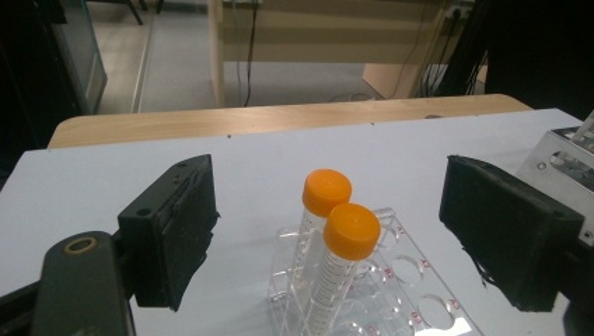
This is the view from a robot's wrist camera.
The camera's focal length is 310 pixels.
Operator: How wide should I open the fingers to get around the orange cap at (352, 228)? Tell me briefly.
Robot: 19 millimeters or so.
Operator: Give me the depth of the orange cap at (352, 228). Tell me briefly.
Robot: Somewhere near 113 millimeters.
